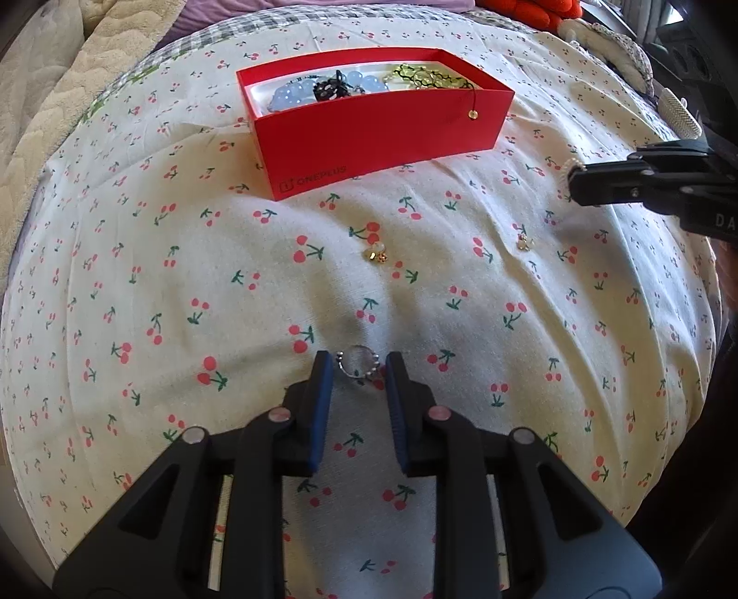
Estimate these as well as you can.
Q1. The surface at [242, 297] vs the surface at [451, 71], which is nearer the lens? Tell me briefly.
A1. Going with the surface at [242, 297].

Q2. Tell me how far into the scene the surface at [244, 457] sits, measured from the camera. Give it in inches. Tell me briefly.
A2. Roughly 2.4 inches.

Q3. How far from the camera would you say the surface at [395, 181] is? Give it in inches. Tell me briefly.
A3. About 6.4 inches from the camera.

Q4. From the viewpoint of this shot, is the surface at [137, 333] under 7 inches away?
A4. Yes.

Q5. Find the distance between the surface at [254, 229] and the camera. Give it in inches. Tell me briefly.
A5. I'd say 5.5 inches.

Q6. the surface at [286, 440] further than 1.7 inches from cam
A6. Yes.

